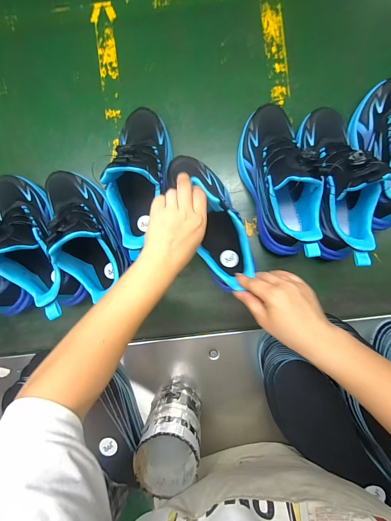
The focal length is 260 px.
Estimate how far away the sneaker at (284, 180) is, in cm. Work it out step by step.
Edges: (261, 105), (310, 257)
Actual size across the view ≈ 24.0 cm
Size in the image = √((310 − 261)² + (257 − 105)²) = 160 px
Depth = focal length × actual size ÷ size in the image = 260 × 24.0 ÷ 160 = 39.0 cm
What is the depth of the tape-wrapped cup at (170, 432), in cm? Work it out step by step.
Edges: (180, 380), (160, 498)
Actual size across the view ≈ 17.4 cm
Size in the image = √((180 − 160)² + (498 − 380)²) = 120 px
Depth = focal length × actual size ÷ size in the image = 260 × 17.4 ÷ 120 = 37.7 cm
